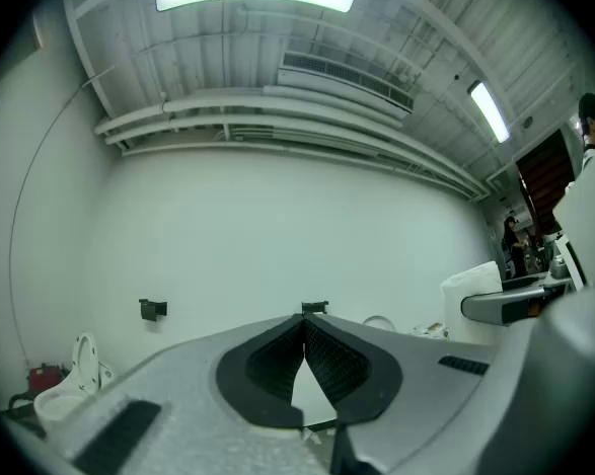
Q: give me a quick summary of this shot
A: A wide fisheye view past a grey and black gripper shows a white-walled room with a toilet at lower left, pipes and lights overhead, and a person in the background on the right.
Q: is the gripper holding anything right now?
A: No, nothing visible in its jaws.
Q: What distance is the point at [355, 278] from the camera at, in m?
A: 1.23
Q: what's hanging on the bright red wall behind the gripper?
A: The wall is white, not red; black fixtures are mounted on it.
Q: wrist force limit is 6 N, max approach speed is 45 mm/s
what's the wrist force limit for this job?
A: The wrist force limit is 6 N.
